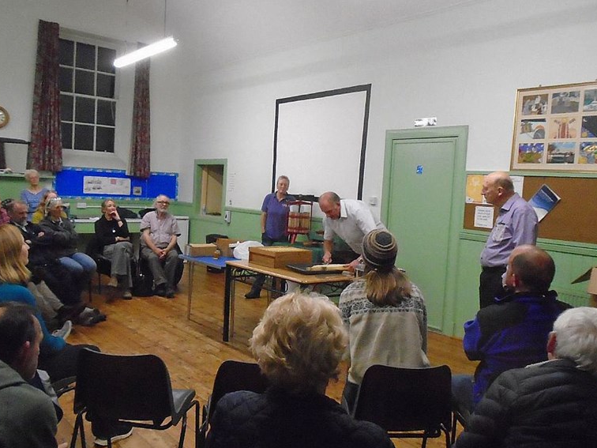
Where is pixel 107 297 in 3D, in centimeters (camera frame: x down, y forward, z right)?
(86, 597, -225)

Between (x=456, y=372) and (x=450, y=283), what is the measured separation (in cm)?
122

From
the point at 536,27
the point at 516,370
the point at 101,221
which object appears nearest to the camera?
the point at 516,370

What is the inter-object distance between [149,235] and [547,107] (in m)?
4.65

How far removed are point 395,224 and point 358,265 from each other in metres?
1.83

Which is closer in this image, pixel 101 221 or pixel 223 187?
pixel 101 221

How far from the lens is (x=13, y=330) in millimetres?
1511

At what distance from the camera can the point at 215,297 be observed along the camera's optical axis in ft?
20.7

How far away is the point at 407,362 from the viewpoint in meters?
2.23

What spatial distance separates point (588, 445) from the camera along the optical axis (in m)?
1.30

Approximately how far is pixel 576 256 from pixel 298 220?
11.0 feet

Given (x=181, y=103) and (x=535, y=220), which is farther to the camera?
(x=181, y=103)

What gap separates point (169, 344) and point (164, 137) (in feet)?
17.7

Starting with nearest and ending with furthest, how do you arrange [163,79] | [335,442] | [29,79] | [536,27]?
[335,442]
[536,27]
[29,79]
[163,79]

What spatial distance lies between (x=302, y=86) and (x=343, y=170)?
1455 millimetres

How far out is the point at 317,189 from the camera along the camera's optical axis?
21.7ft

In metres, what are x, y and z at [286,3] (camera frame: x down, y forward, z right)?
(-2.78, 6.31, -0.15)

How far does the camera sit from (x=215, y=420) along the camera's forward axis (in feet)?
4.07

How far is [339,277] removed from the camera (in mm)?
3799

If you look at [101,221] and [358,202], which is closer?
[358,202]

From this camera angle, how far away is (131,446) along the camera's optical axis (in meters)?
2.77

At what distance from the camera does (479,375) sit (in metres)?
2.09

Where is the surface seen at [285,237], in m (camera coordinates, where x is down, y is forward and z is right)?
(0.18, 6.63, -0.17)
